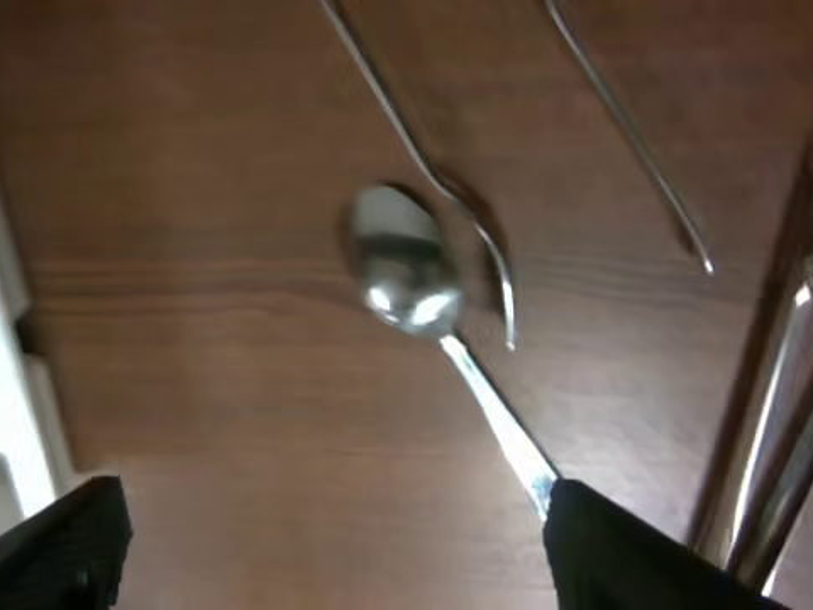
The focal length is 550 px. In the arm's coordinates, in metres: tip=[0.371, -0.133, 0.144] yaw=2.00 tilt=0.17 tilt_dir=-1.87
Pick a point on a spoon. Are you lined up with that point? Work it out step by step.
Spoon: pixel (400, 261)
Spot straight below the gripper: (378, 273)
Gap right in the picture ≈ 0.010 m
Gap up in the picture ≈ 0.005 m
Picture right, in the arm's axes = (cos(yaw), sin(yaw)) = (cos(2.00), sin(2.00)) = (-0.416, 0.909)
Picture up, in the arm's axes = (-sin(yaw), cos(yaw)) = (-0.909, -0.416)
Move = gap right × picture right + gap up × picture up = 0.010 × (-0.416, 0.909) + 0.005 × (-0.909, -0.416) = (-0.009, 0.007) m
Target = tip + move = (0.371, -0.133) + (-0.009, 0.007) = (0.362, -0.126) m
Length of the move = √((-0.009)² + 0.007²) = 0.011 m
Lined up (within 0.02 m)? 0.011 < 0.02, so yes
